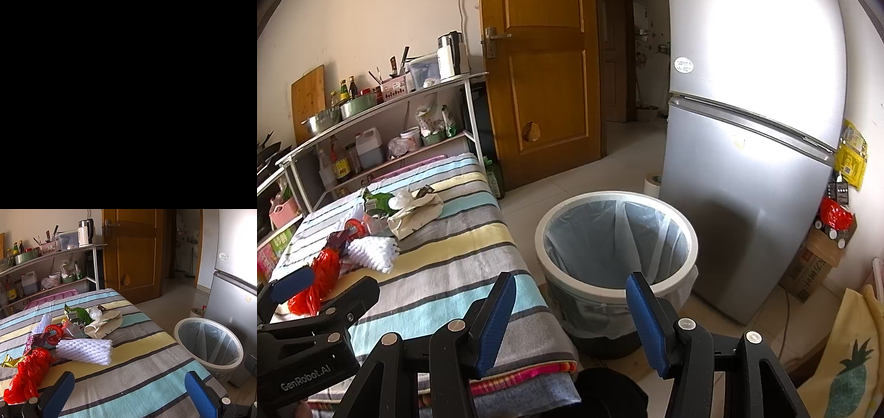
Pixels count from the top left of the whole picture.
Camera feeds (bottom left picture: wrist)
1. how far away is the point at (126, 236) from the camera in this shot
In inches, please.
46.2 inches
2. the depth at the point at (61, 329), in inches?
10.3 inches
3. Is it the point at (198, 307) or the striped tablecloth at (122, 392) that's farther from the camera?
the point at (198, 307)
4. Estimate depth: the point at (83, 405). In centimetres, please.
14.6 centimetres
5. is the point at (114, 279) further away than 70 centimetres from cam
yes
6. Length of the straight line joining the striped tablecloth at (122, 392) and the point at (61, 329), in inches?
7.4 inches
